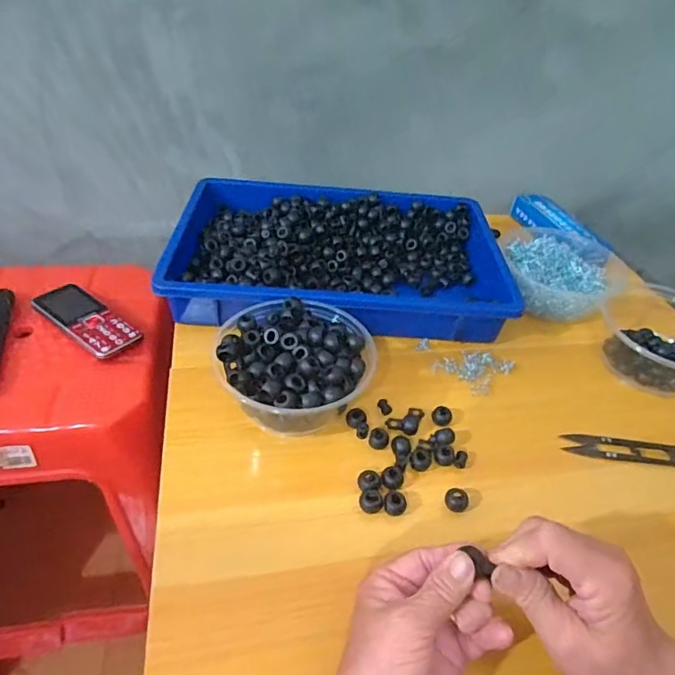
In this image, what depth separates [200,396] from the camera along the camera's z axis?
0.455 m

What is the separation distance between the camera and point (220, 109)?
62.4 cm

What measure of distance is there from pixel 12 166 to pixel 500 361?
615 mm

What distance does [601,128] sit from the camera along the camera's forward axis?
72.0 centimetres

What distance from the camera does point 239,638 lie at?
314 mm

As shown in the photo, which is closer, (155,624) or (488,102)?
(155,624)

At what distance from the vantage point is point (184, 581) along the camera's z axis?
0.333 m

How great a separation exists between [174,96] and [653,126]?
0.653m

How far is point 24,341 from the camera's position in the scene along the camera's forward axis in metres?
0.533

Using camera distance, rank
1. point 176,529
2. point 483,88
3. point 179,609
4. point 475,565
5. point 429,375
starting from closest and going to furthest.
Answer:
point 475,565
point 179,609
point 176,529
point 429,375
point 483,88

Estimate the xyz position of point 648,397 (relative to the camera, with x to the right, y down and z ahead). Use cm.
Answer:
(30.9, 6.0, 50.3)

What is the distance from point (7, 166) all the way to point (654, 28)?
821mm

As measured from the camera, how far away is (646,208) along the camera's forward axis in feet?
2.642

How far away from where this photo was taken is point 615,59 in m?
0.660

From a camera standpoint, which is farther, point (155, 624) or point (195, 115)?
point (195, 115)

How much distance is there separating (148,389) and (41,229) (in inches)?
12.64

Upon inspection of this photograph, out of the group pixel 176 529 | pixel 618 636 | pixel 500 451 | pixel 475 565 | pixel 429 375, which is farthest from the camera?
pixel 429 375

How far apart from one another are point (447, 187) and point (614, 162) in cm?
25.6

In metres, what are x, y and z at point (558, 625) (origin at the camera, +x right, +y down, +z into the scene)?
(0.115, 0.150, 0.264)

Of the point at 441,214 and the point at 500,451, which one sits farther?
the point at 441,214

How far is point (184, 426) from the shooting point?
0.429 metres

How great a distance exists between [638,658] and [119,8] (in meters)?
0.696

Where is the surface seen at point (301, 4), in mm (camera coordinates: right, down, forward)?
(-40, -374, 567)
